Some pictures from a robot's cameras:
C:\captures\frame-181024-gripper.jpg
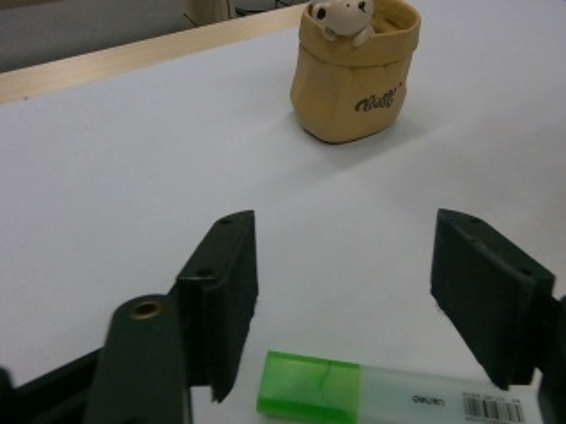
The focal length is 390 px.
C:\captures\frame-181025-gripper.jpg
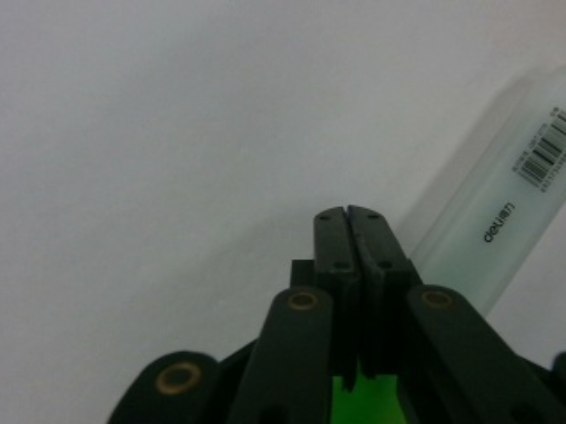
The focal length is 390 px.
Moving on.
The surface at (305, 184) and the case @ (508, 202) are 59 mm apart.
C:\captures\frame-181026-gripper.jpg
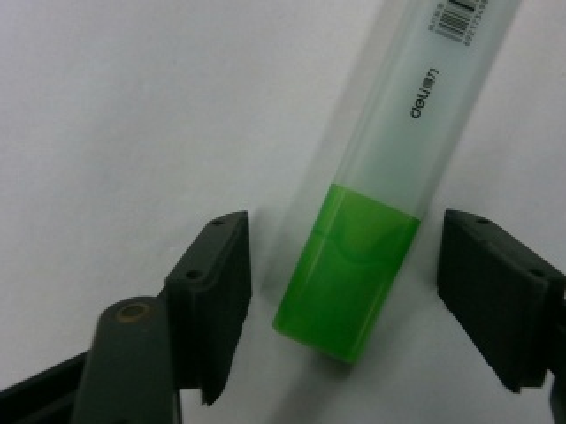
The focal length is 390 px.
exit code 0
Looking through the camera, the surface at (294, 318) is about 98 mm away.
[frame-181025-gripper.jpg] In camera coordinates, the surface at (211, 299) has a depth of 116 mm.
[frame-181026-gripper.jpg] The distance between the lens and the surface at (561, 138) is 99 mm.
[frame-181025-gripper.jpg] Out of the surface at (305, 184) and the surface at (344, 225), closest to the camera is the surface at (344, 225).
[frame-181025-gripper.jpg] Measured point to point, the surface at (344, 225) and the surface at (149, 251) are 63 mm apart.
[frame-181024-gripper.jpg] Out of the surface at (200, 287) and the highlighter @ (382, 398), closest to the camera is the surface at (200, 287).
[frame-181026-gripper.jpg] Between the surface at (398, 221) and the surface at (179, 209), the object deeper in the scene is the surface at (179, 209).
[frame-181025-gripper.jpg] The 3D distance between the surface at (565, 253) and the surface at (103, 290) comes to 139 mm.
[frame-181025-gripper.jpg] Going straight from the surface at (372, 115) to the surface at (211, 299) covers 76 mm.
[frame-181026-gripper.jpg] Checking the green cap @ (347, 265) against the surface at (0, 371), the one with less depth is the green cap @ (347, 265).
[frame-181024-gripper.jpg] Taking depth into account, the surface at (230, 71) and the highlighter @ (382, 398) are 294 mm apart.
